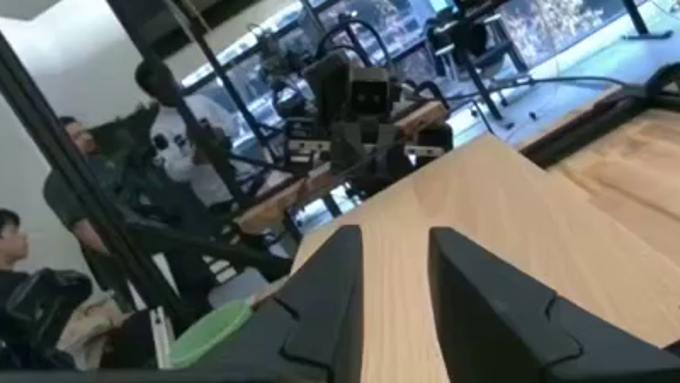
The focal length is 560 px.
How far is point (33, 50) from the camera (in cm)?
374.2
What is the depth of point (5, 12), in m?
3.733
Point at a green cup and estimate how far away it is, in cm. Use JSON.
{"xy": [206, 332], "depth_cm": 53.4}
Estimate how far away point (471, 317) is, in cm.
8.4
